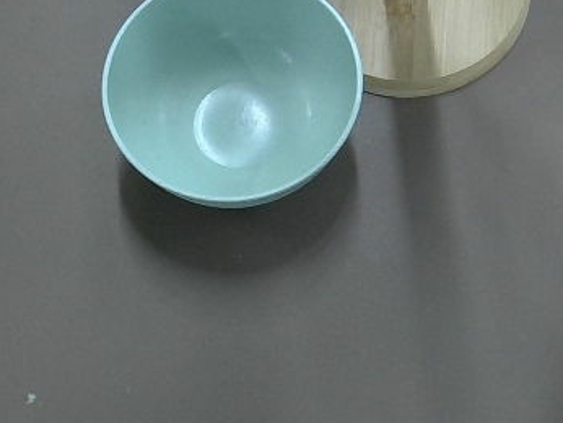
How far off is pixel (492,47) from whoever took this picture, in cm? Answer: 43.9 centimetres
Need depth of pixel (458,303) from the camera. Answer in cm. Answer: 40.4 centimetres
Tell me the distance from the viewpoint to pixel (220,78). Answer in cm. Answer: 43.4 centimetres
